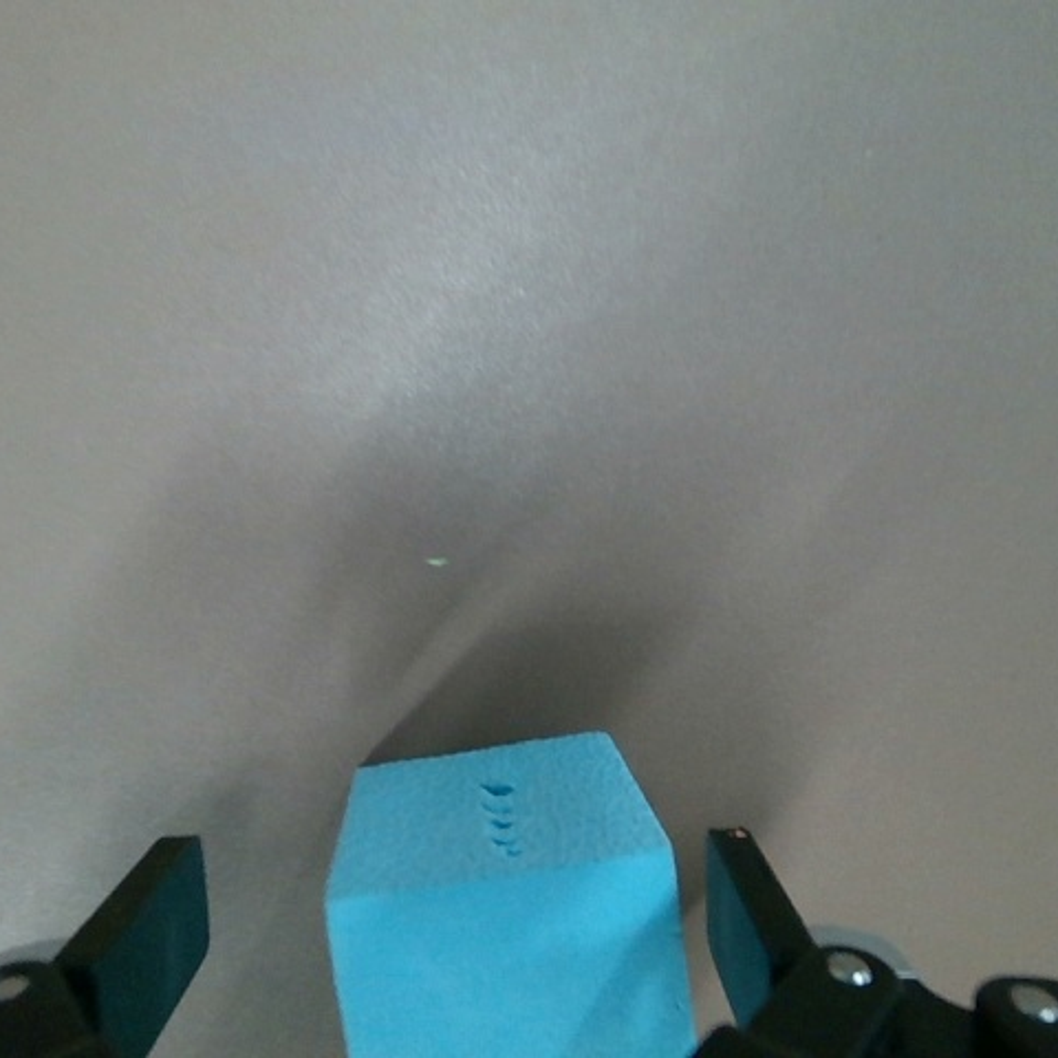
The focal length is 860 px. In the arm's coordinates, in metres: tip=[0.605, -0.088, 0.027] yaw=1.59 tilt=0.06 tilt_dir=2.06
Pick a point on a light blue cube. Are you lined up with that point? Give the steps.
Light blue cube: at (499, 893)
Spot straight below the gripper: (458, 843)
Offset right in the picture ≈ 0.007 m
Offset up in the picture ≈ 0.002 m
Picture right, in the arm's axes = (cos(yaw), sin(yaw)) = (cos(1.59), sin(1.59)) = (-0.019, 1.000)
Picture up, in the arm's axes = (-sin(yaw), cos(yaw)) = (-1.000, -0.019)
Move = offset right * picture right + offset up * picture up = 0.007 * (-0.019, 1.000) + 0.002 * (-1.000, -0.019) = (-0.002, 0.007) m
Target = tip + move = (0.605, -0.088) + (-0.002, 0.007) = (0.603, -0.081) m
Distance to move = sqrt((-0.002)^2 + 0.007^2) = 0.007 m
Lined up (within 0.02 m)? 0.007 < 0.02, so yes
